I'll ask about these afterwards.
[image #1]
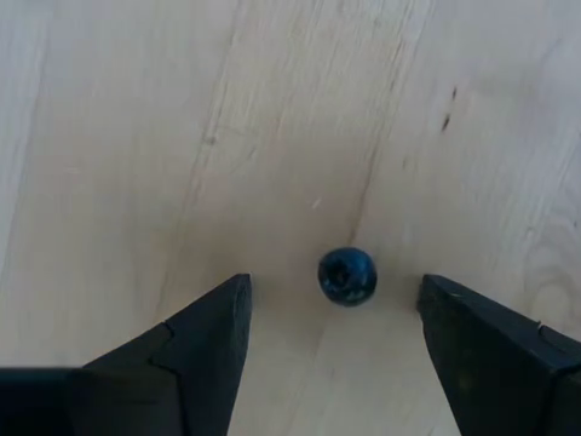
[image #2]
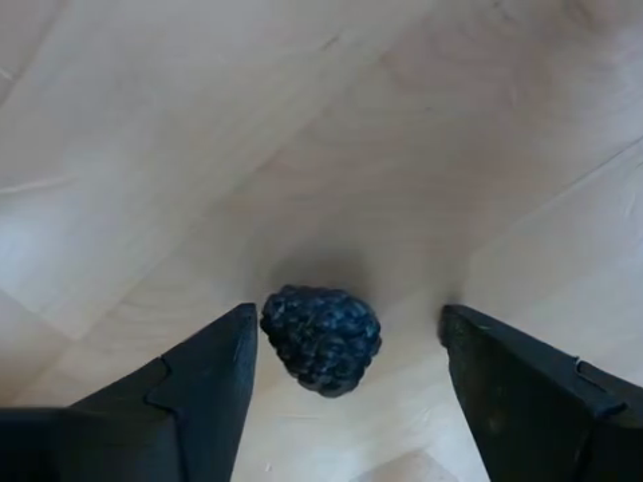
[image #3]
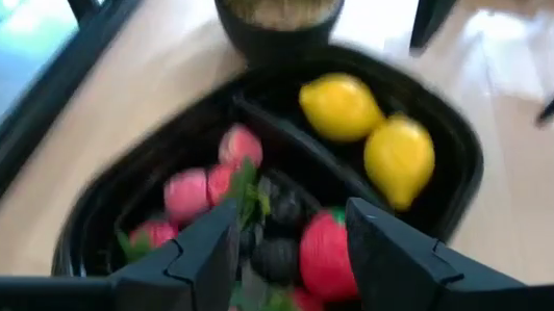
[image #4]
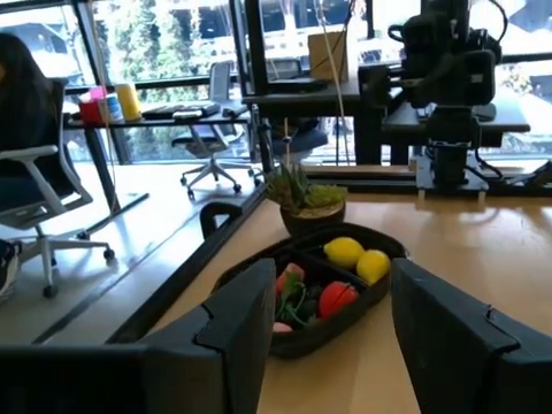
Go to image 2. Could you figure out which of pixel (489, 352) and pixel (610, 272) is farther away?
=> pixel (610, 272)
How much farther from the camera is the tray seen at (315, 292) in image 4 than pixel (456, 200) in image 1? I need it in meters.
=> 0.33 m
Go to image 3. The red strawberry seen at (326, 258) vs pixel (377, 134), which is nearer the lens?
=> the red strawberry seen at (326, 258)
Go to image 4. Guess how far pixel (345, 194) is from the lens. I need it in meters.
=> about 0.56 m
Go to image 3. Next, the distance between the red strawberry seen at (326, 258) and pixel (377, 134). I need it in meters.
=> about 0.10 m
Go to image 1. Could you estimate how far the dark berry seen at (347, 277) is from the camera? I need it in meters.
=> about 0.10 m
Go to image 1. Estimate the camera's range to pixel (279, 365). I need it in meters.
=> about 0.11 m
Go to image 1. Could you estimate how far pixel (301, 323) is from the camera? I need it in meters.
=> about 0.11 m
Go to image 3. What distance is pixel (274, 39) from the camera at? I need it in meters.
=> about 0.24 m
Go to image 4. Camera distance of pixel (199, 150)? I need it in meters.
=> about 3.11 m
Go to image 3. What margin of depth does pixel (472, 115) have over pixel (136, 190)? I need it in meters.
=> about 0.10 m
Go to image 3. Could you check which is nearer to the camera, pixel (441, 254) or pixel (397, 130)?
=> pixel (441, 254)
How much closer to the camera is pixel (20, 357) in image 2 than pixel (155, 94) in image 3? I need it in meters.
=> 0.15 m
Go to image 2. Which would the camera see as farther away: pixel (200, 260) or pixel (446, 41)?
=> pixel (200, 260)
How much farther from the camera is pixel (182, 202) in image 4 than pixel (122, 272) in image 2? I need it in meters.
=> 2.99 m
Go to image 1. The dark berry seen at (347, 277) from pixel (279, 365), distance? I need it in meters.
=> about 0.03 m
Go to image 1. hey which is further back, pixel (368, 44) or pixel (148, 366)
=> pixel (368, 44)
